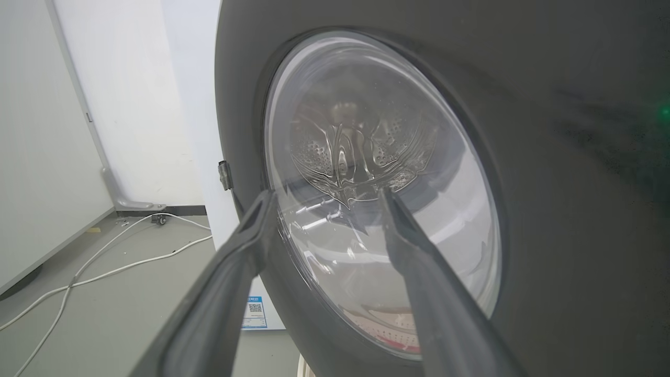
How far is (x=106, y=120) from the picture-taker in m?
0.974

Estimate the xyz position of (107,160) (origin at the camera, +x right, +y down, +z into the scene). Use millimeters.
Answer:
(-938, -88, 1047)

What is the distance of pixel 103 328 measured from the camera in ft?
2.166

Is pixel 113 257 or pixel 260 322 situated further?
pixel 113 257

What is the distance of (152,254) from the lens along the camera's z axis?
0.936 m

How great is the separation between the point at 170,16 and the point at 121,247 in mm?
993

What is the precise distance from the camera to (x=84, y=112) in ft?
3.116

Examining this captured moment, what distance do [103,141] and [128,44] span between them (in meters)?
0.417

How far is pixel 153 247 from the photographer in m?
0.970

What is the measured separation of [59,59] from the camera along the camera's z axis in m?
0.836

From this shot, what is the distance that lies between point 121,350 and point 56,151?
2.360ft

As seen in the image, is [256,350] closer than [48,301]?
Yes

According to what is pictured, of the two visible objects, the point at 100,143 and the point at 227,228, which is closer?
the point at 227,228

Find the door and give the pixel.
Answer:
(549, 157)

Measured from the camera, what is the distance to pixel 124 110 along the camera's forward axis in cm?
95.4

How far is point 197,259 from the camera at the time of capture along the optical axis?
2.966 ft

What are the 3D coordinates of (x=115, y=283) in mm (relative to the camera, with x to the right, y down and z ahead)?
(-702, 330, 810)

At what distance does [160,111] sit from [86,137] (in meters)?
0.326
